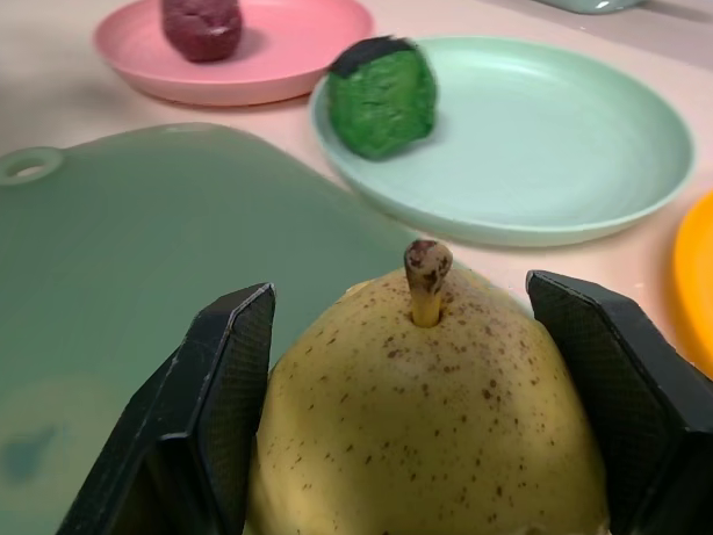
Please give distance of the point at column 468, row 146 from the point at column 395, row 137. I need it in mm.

44

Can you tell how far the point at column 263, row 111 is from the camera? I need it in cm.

27.8

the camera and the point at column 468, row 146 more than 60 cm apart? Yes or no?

no

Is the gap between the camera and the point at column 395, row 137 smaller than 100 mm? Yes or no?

no

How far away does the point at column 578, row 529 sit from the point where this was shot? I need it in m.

0.062

